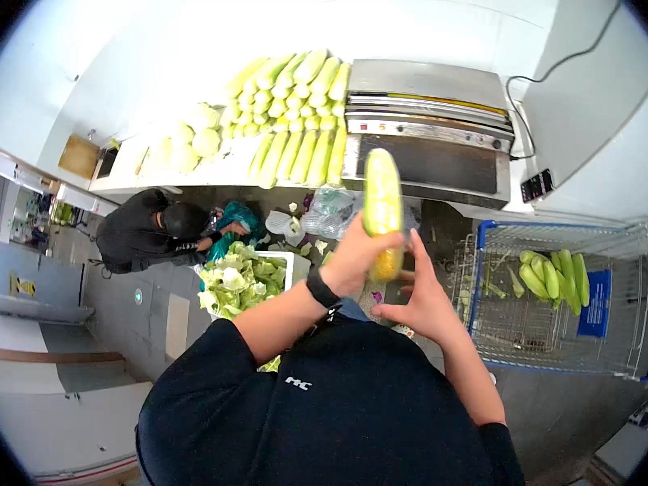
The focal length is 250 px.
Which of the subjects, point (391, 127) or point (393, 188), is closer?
point (393, 188)

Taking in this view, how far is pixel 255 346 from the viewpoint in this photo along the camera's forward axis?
35.0 cm

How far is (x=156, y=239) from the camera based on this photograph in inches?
40.40

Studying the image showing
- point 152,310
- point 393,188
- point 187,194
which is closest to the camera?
point 393,188

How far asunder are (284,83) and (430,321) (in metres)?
0.724

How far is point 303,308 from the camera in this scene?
369mm

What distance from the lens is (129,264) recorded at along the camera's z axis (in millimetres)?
1083

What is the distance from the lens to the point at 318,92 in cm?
65.1

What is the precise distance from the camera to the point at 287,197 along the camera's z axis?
1.774 meters

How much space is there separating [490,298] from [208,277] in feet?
4.294

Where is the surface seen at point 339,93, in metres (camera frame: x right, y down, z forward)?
(0.045, -0.447, 0.645)

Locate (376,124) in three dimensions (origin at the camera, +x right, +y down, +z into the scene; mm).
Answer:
(148, -340, 642)

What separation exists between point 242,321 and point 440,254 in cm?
129.7

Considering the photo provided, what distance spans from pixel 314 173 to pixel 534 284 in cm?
99.5

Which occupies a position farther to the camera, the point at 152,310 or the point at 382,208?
the point at 152,310

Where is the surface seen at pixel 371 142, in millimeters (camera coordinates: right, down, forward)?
(131, -279, 644)

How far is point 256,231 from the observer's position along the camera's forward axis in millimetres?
1699

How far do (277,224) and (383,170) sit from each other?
1.338 metres

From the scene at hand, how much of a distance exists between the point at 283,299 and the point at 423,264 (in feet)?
0.701

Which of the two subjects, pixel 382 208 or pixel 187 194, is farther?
pixel 187 194

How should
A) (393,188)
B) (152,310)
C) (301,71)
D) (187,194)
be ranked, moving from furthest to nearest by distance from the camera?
(152,310)
(187,194)
(301,71)
(393,188)

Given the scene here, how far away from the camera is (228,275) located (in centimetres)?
113.9

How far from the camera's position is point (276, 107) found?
29.85 inches
